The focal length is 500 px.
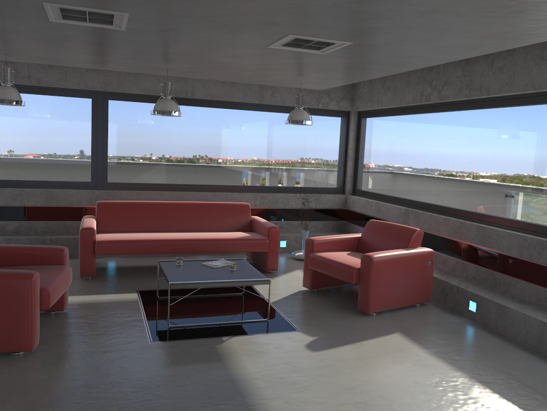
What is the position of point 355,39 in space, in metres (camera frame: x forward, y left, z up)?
(4.05, -0.67, 1.34)

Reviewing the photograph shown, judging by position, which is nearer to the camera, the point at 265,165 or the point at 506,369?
the point at 506,369

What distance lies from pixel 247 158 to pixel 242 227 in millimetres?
1484

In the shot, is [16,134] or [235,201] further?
[235,201]

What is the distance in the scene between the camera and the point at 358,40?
13.3 feet

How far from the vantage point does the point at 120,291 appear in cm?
584

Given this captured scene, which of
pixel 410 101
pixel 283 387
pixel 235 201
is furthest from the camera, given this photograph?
pixel 235 201

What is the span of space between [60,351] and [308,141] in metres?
5.78

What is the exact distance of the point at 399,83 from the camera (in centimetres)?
750

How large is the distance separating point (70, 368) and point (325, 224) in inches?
229

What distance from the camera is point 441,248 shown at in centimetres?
655

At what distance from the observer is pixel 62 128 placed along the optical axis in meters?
7.51

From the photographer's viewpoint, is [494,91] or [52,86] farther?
[52,86]

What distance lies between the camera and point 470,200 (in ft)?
20.8

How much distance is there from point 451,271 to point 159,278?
3.73 metres

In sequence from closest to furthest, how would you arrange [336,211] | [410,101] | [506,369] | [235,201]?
[506,369]
[410,101]
[235,201]
[336,211]

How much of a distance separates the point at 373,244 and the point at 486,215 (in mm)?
1372

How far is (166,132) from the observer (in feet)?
26.3

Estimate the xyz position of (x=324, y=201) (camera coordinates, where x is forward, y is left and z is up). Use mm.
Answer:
(8923, -900, 71)

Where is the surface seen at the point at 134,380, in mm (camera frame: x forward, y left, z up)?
(3687, 1021, -1281)

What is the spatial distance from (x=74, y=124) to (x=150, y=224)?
2.01 m

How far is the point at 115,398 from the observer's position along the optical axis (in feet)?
11.2

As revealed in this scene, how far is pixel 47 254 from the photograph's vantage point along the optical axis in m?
4.85
